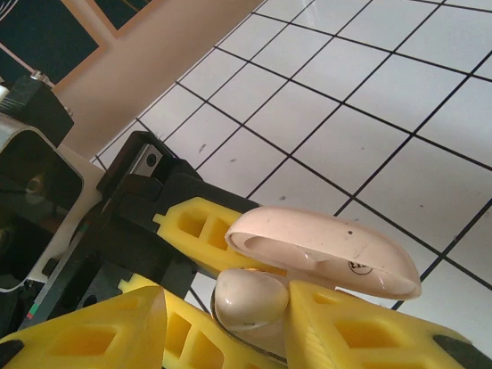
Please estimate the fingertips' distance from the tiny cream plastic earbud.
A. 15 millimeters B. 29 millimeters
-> A
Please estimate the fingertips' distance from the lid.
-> 31 millimeters
